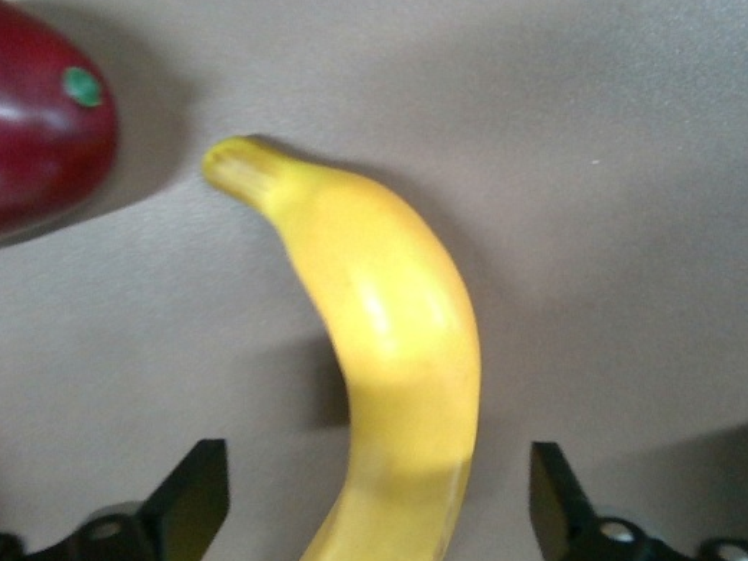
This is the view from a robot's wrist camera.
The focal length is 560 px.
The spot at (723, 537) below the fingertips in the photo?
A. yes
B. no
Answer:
A
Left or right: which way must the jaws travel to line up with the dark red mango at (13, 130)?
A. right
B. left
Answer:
B
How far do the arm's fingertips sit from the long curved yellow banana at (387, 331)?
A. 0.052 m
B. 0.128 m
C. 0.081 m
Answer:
A
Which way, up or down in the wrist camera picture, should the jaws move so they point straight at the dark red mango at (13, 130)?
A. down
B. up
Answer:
B
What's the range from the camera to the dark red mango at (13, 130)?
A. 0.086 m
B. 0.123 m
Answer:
B
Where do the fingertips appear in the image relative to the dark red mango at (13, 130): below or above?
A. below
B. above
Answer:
A
